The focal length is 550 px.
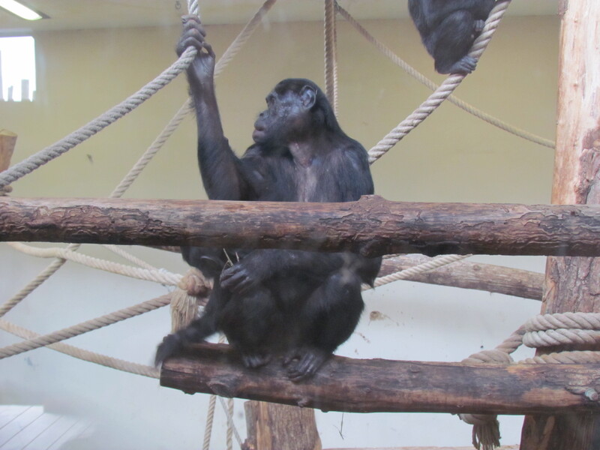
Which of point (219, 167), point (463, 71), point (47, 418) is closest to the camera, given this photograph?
point (219, 167)

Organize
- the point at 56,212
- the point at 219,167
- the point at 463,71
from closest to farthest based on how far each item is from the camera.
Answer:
1. the point at 56,212
2. the point at 219,167
3. the point at 463,71

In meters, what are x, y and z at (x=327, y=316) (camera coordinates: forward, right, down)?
(1.96, 0.10, 0.32)

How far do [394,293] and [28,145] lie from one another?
3129mm

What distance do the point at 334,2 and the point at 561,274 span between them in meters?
1.86

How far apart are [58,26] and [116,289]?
2.10m

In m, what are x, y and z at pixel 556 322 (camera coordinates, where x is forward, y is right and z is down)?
(2.07, 0.96, 0.36)

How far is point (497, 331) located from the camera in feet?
14.4

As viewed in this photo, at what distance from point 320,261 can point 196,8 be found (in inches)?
41.2

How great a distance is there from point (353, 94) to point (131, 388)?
9.83 ft

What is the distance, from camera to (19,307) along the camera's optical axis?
15.2 ft

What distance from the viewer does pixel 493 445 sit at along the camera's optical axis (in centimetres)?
218

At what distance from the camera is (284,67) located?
406cm

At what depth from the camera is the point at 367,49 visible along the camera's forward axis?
4359 mm

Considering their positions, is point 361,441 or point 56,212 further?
point 361,441

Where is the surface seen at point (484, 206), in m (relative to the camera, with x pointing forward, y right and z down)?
(1.35, 0.45, -0.04)

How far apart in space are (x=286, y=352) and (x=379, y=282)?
4.29 feet

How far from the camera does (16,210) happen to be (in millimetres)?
1235

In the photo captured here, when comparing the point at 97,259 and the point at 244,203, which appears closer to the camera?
the point at 244,203

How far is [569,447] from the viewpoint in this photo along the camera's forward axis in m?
2.05

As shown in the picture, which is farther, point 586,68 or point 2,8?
point 2,8

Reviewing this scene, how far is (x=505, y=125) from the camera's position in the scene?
346 cm

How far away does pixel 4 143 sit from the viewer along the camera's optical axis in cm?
337
